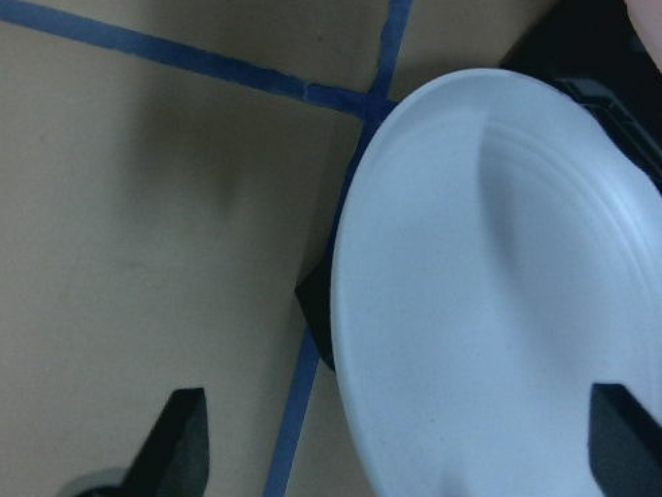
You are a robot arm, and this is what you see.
Query: If I wanted my jaws lined up with the plate at x=513, y=267, how far would I slide sideways? No need to be exact.
Result: right: 58 millimetres
Query: Robot, how far forward along the gripper's axis is the plate at x=513, y=267 from your fingertips? No need to be exact.
Result: 106 millimetres
